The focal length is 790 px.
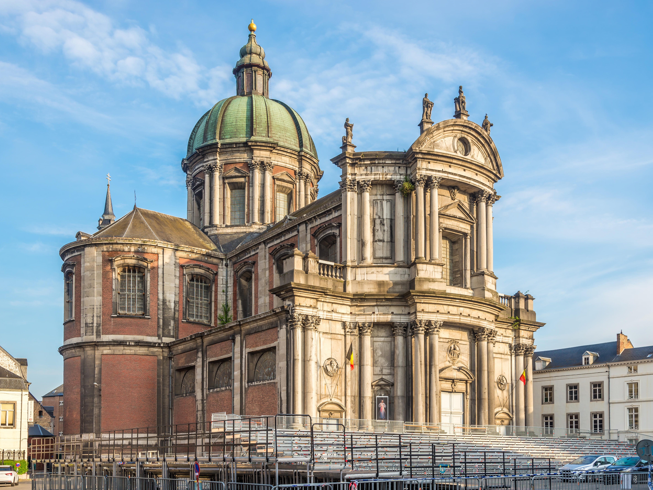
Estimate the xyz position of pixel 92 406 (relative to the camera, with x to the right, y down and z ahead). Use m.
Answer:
(-12.15, 8.39, 41.28)

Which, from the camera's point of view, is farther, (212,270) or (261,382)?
(212,270)

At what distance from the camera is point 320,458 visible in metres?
21.1

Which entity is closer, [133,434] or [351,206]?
[351,206]

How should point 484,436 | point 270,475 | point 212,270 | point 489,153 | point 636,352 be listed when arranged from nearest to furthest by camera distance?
1. point 270,475
2. point 484,436
3. point 489,153
4. point 212,270
5. point 636,352

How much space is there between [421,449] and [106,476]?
10297 millimetres

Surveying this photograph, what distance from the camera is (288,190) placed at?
2019 inches

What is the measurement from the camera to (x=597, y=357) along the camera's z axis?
58437mm

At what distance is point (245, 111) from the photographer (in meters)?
51.7

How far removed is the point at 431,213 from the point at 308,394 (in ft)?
30.6

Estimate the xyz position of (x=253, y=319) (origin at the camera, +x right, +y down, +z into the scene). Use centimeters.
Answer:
(-329, 333, 3555)

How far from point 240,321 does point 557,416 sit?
108 feet

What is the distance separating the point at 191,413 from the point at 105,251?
33.2 ft

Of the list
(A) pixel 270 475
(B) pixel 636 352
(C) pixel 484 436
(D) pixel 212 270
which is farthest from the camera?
(B) pixel 636 352

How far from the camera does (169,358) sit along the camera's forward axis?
141 feet

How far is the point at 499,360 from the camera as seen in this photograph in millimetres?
38492

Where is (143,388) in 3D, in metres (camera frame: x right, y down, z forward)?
(-9.78, 7.66, 42.52)

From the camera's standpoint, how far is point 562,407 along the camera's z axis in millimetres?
59073

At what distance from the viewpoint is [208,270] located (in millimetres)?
45721

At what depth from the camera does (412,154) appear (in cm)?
3401

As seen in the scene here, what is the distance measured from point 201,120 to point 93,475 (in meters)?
30.6

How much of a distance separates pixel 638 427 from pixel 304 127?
1210 inches

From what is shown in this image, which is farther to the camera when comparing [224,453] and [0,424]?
[0,424]
